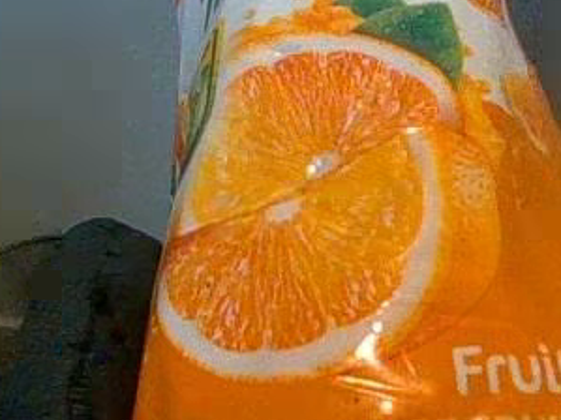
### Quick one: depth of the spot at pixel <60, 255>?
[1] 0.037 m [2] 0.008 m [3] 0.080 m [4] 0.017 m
3

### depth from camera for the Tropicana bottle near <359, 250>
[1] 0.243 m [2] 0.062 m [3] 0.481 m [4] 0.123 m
2

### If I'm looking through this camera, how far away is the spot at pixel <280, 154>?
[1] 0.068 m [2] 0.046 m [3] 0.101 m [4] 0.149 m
1

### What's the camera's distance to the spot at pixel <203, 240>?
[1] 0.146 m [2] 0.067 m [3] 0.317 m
2

